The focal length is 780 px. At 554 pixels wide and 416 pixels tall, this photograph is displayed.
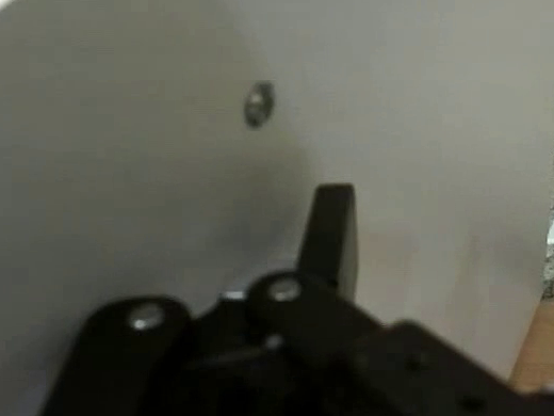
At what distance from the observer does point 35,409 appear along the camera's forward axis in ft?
0.394

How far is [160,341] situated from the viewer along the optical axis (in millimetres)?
107

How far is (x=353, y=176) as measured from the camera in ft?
0.575

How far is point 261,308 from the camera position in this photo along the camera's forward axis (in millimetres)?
114

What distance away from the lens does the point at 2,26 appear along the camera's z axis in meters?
0.093

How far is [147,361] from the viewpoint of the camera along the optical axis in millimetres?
104

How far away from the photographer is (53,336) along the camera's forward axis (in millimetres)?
117

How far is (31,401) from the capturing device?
0.119m
